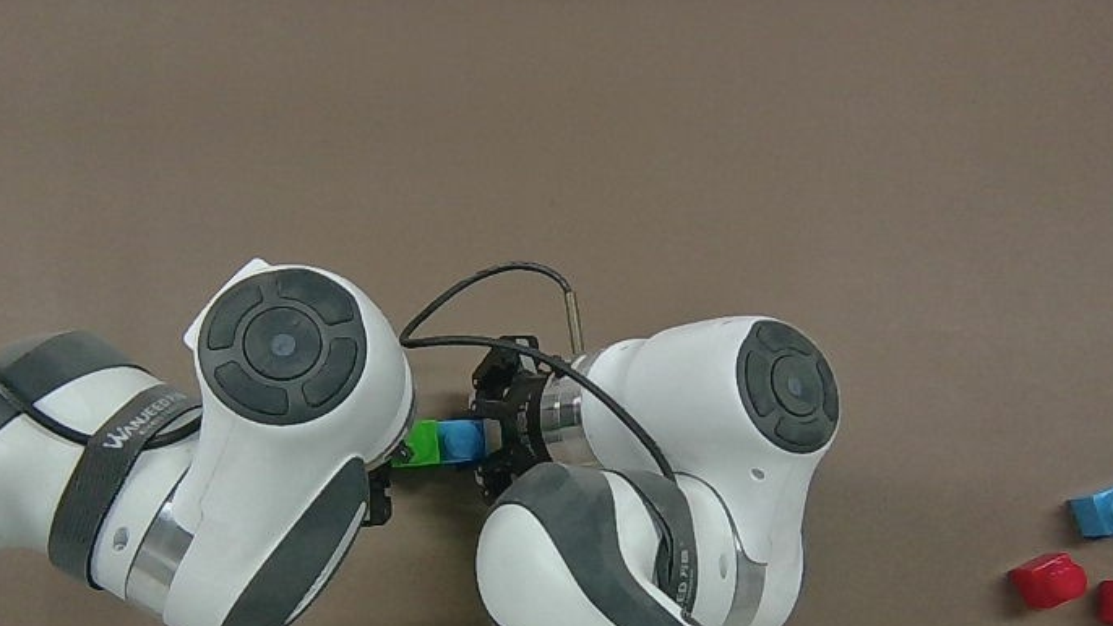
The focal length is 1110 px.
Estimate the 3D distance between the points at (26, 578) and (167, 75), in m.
0.41
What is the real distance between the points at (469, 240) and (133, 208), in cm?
26.8
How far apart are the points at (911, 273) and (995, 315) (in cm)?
7.4
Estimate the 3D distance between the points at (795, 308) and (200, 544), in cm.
54.8
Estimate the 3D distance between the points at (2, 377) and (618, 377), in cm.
30.8
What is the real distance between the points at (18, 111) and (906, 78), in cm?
70.8
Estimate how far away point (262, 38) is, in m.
0.89
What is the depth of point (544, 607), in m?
0.52
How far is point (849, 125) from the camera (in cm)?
88.6
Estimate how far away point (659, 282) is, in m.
0.88
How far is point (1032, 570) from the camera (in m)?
0.83
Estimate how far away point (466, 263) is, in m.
0.88
